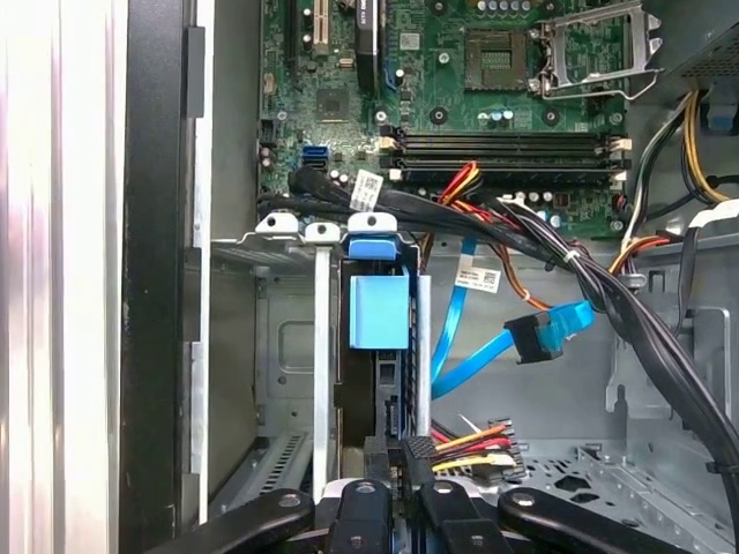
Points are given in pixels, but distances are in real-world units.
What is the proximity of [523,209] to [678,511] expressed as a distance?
0.569 feet

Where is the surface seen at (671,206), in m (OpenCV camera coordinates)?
(0.207, -0.052, 0.307)

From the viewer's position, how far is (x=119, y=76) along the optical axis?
1.074 feet

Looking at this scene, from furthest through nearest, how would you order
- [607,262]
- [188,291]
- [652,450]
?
[607,262], [652,450], [188,291]

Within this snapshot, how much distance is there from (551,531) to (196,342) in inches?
4.61

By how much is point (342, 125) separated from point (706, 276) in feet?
0.74

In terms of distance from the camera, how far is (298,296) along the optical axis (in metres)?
0.32

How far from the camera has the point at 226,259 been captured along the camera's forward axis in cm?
24.3

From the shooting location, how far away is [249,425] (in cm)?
28.7

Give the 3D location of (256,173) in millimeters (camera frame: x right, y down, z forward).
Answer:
(-73, -72, 304)

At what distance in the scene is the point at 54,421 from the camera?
32.5cm

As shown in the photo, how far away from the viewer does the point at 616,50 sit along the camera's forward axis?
11.91 inches

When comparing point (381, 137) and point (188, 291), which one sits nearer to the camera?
point (188, 291)

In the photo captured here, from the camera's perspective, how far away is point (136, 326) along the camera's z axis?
14.8cm

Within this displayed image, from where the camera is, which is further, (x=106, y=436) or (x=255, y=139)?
(x=106, y=436)

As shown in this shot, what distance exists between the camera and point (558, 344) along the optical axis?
0.19m

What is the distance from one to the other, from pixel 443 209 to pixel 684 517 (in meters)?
0.19
